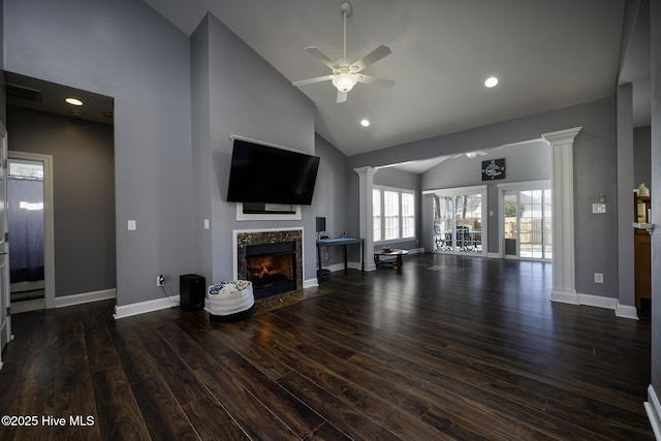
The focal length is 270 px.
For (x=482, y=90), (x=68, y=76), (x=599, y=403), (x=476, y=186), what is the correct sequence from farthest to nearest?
(x=476, y=186)
(x=482, y=90)
(x=68, y=76)
(x=599, y=403)

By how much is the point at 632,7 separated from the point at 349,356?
364 centimetres

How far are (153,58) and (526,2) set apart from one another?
426 cm

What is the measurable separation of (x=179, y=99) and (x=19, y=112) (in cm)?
183

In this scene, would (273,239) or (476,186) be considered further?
(476,186)

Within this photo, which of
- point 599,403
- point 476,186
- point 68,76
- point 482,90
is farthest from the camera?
point 476,186

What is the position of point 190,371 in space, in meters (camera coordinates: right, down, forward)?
(-1.07, 1.16, 2.09)

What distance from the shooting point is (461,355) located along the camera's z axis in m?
2.26

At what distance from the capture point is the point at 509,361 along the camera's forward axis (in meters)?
2.16

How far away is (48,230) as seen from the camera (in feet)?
11.5

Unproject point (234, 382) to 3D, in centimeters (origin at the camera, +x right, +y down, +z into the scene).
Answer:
(-68, 115, 194)

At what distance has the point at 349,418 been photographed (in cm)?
157

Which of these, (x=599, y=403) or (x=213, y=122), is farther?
(x=213, y=122)

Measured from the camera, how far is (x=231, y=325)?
2994mm

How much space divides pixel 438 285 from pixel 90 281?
5.24m

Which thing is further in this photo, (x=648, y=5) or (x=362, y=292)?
(x=362, y=292)

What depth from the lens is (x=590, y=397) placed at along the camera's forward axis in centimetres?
174

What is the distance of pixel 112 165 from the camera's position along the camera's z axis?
4.00 metres

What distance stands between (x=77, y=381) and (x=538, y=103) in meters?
5.63

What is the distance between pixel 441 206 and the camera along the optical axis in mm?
8680

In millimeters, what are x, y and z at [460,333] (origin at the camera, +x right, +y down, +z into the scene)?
(1282, 1114, 2701)

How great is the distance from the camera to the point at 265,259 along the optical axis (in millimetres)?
4117

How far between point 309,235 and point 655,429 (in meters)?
3.86
